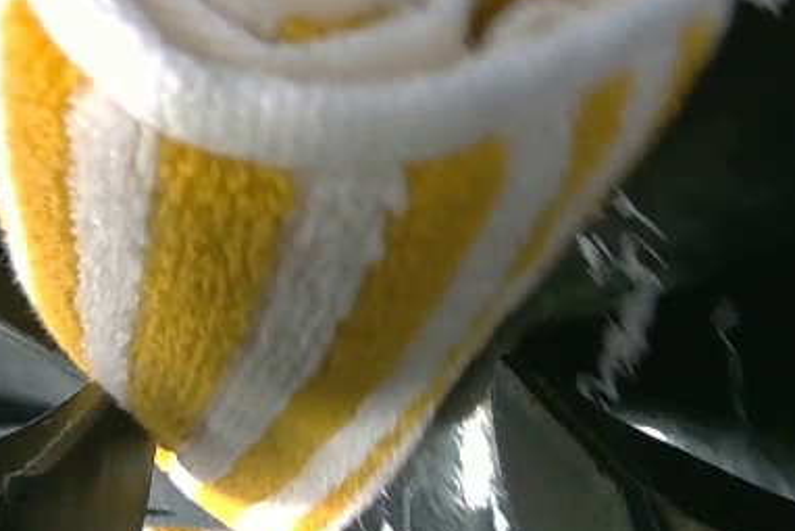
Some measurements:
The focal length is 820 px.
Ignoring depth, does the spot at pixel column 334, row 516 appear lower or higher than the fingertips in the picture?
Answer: lower
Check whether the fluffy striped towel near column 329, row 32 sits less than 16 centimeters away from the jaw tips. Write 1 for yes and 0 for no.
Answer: 1
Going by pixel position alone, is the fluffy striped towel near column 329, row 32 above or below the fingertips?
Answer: above
